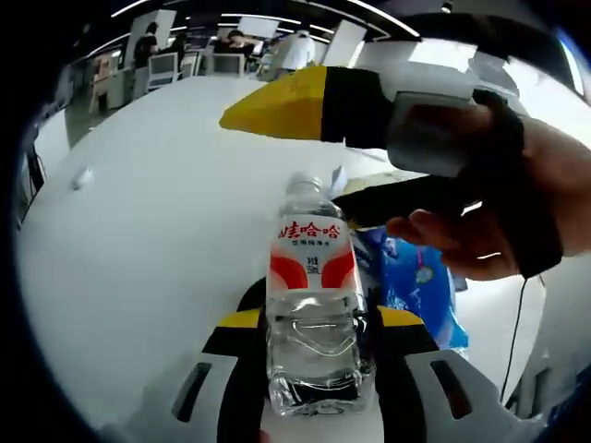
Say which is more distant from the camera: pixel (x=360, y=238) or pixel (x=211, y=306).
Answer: Pixel (x=360, y=238), it's more distant.
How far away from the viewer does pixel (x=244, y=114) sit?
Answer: It's roughly 2.5 inches from the lens.
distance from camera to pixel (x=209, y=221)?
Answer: Pixel (x=209, y=221) sits about 6.5 inches away.
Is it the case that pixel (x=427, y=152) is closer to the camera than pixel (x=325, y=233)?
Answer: Yep
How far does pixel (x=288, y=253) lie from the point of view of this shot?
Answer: The camera is 4.0 inches from pixel (x=288, y=253).
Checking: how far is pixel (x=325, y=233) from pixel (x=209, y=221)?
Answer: It's about 4.7 inches.
